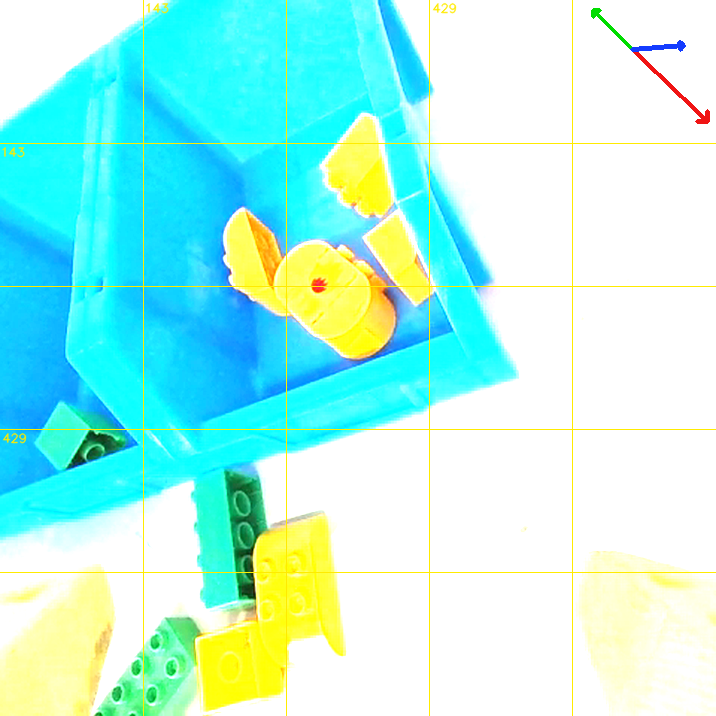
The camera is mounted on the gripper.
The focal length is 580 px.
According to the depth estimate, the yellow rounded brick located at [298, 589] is 0.254 m from the camera.
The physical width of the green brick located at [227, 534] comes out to 0.028 m.
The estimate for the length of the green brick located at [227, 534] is 0.064 m.
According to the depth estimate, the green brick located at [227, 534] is 0.271 m from the camera.
